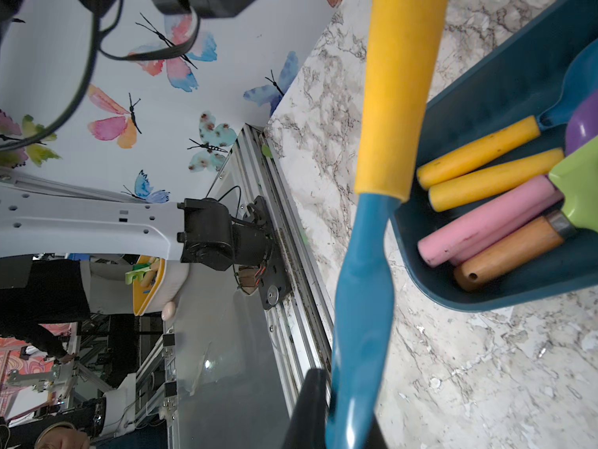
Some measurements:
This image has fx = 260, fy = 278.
The real width of the pink handle near (484, 225) is roughly 3.1 cm.
